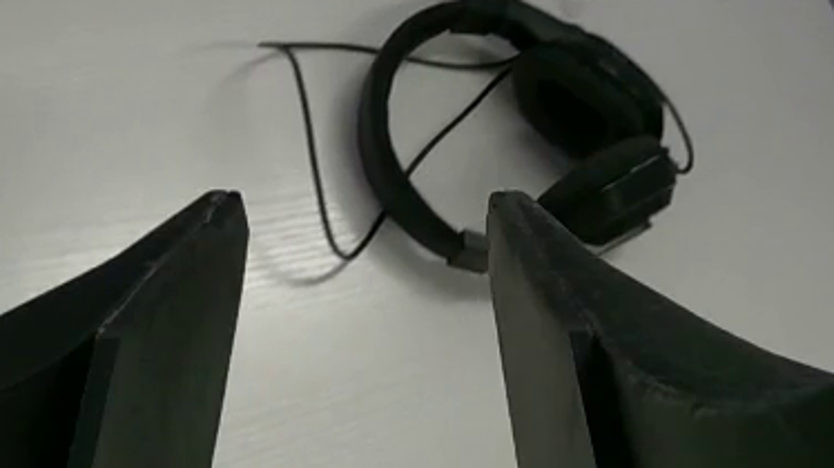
### Assume the gripper stays where it is. Does the headphones need to move right to align with it?
No

### Looking at this wrist camera image, in which direction, left or right, would the earcup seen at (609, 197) have to be shifted to sit in line with the gripper?
Left

### The headphones stays where it is. Does the earcup need to move up or down in the image to get there?
Up

### Assess: does a 0.46 meters forward motion of the gripper take the fingertips past the headphones?
Yes

